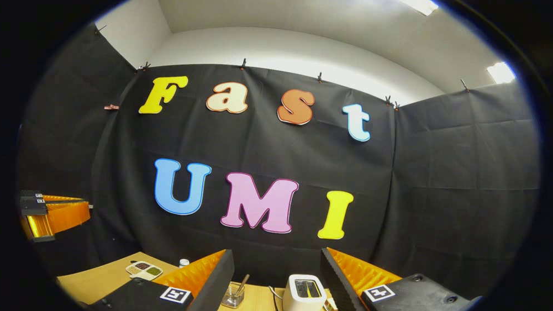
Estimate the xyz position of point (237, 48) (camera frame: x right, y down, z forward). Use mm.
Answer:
(-335, -1066, 1259)

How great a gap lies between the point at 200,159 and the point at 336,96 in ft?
3.305

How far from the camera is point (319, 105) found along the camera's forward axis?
43.76 inches

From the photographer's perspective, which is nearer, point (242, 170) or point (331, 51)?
point (242, 170)

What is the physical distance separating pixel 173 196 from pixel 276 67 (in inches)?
49.28

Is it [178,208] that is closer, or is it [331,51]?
[178,208]

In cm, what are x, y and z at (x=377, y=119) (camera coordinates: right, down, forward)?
(74.3, -32.4, 113.8)

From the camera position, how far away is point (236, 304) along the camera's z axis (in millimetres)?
428

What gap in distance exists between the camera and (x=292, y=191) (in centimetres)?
92.4

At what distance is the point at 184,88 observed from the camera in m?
0.956

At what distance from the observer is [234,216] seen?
85.9cm

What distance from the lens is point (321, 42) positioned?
5.045 ft

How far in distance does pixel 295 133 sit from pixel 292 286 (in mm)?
881

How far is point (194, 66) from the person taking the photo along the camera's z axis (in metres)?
1.019

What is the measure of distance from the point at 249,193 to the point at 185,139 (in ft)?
1.630

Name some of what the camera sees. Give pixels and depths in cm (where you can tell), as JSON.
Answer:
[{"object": "small bottle", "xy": [183, 263]}, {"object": "condiment dish", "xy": [142, 269]}, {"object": "white toaster", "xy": [305, 296], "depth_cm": 41.3}, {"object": "stick", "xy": [245, 280], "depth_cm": 53.5}, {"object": "wooden table", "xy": [99, 284]}]

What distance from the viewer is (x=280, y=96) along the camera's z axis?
1.098m
